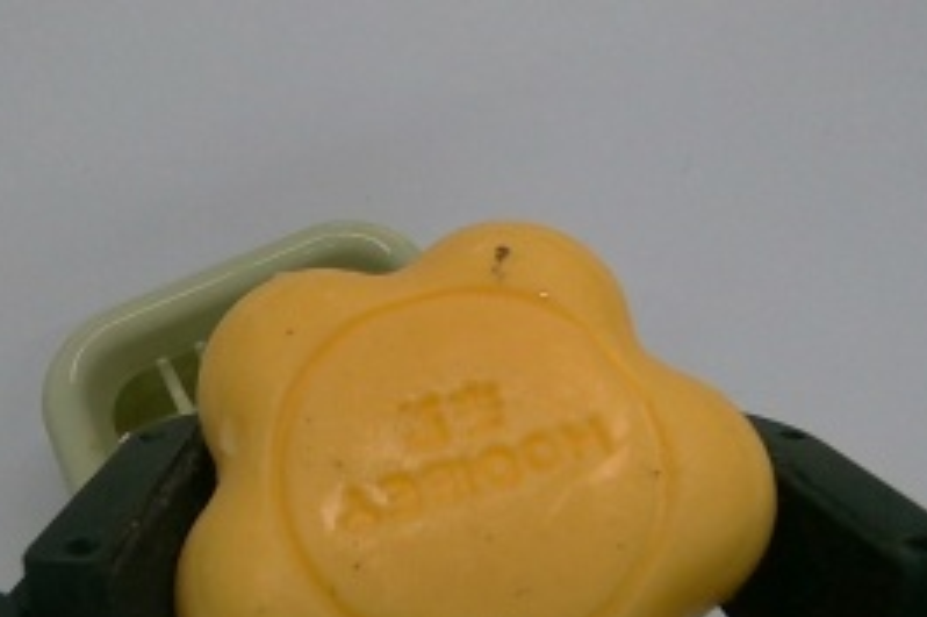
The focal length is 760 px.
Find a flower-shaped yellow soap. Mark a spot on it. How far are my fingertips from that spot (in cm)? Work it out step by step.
Where the fingertips would meet: at (448, 461), depth ~ 11.2 cm
Flower-shaped yellow soap: at (489, 514), depth ~ 6.6 cm
Forward = object depth - fingertip depth = 6.6 - 11.2 = -4.6 cm
Right of the fingertips ~ -0.1 cm
Down from the fingertips ~ 0.2 cm
Straight-line distance = sqrt(forward**2 + right**2 + down**2) = sqrt((-4.6)**2 + (-0.1)**2 + 0.2**2) = 4.6 cm
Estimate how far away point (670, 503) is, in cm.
6.8
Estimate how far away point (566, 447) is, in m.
0.068
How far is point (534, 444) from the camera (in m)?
0.068
